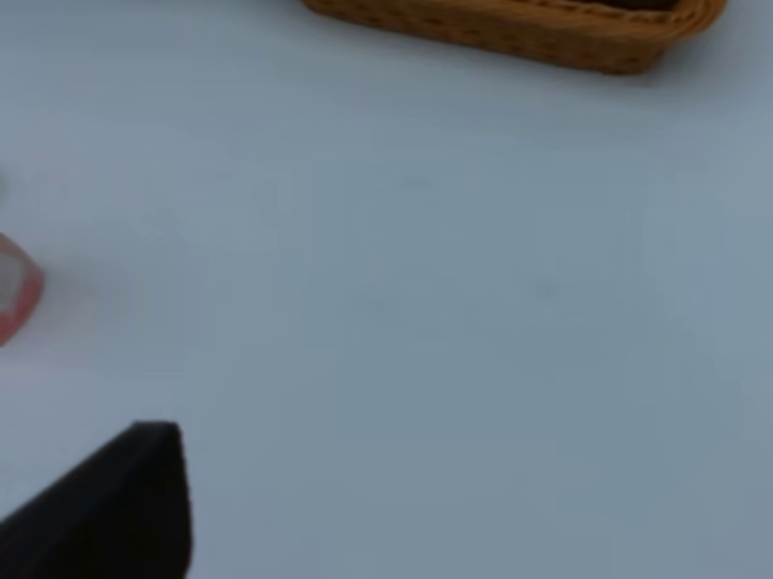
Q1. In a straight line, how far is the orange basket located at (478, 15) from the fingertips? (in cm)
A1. 42cm

